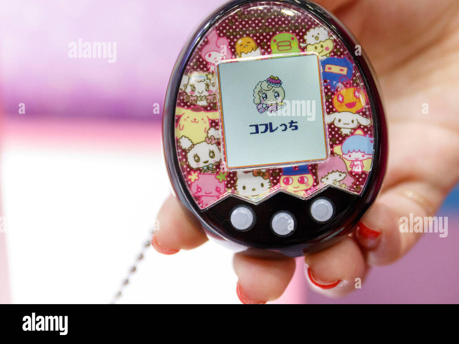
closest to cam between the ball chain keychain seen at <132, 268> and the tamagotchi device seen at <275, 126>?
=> It's the tamagotchi device.
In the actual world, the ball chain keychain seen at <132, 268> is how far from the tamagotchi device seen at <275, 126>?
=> Looks like 61 mm.
